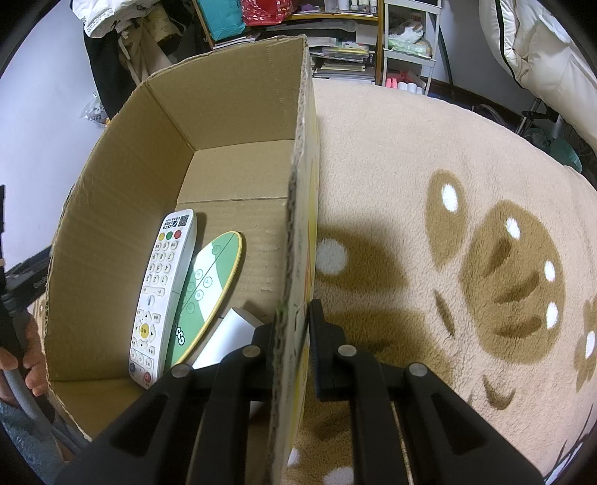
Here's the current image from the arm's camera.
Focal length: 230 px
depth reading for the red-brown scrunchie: No red-brown scrunchie in view
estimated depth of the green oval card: 16.3cm
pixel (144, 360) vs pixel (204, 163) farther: Pixel (204, 163)
